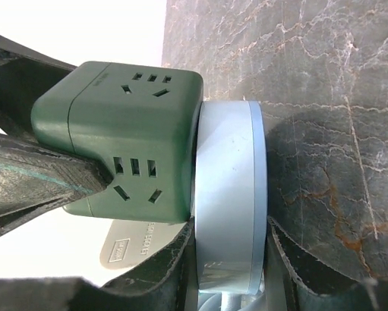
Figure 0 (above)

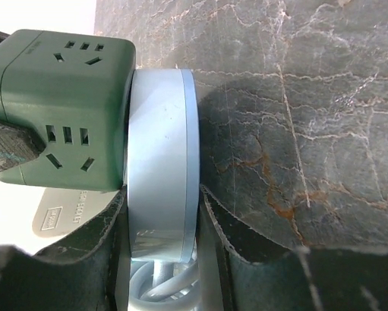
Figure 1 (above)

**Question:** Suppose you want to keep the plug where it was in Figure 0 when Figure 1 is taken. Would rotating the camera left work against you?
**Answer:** no

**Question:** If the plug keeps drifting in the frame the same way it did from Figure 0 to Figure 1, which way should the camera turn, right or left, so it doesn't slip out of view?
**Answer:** left

